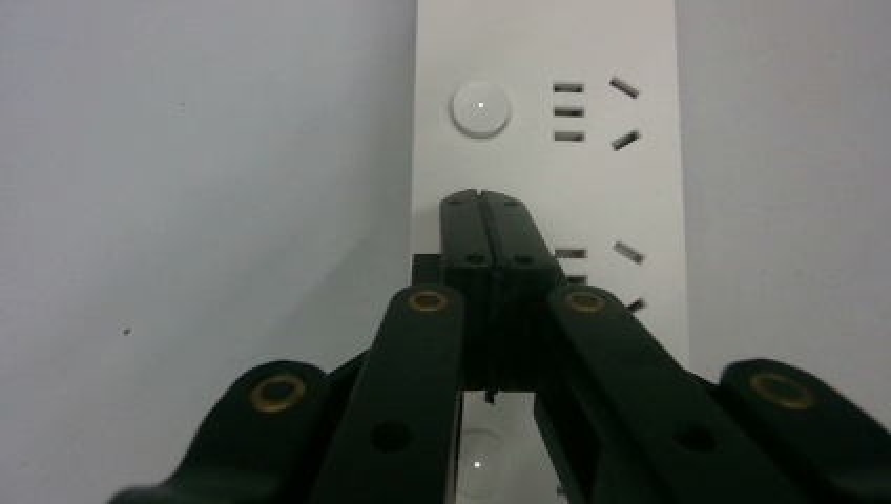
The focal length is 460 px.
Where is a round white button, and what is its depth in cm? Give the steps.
Position in the image: (480, 103)
Endpoints: (452, 110), (509, 110)
Size in the image = 509 − 452 = 57 px
Real size ≈ 1.4 cm
Depth = focal length × real size / size in the image = 460 × 1.4 / 57 = 11.3 cm
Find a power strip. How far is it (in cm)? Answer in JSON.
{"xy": [549, 122], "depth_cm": 11.5}
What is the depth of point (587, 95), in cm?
11.6
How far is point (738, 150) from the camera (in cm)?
14.6
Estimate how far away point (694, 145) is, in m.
0.146
